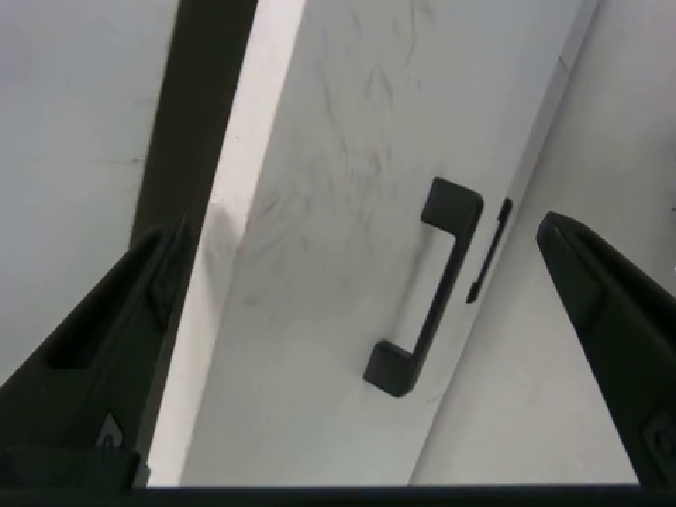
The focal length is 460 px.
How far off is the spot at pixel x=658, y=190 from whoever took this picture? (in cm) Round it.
44 cm

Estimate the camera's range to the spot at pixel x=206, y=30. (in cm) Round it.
16 cm

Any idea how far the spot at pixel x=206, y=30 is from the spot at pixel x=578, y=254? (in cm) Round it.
14 cm

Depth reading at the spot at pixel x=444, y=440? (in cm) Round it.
56 cm

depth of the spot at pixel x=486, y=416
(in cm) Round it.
55 cm

